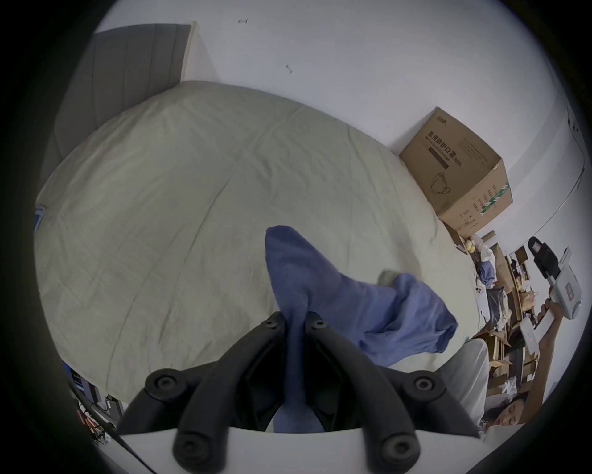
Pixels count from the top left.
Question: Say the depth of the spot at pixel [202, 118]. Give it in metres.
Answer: 0.383 metres.

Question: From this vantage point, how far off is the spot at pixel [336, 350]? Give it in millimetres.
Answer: 68 millimetres.

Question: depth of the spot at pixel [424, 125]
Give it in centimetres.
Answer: 81.8 centimetres.

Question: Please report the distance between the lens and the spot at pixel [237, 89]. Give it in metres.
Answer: 0.641 metres.

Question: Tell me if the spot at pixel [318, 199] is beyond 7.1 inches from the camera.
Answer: Yes.

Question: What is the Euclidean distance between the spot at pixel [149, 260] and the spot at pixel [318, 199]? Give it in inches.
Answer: 12.8 inches.

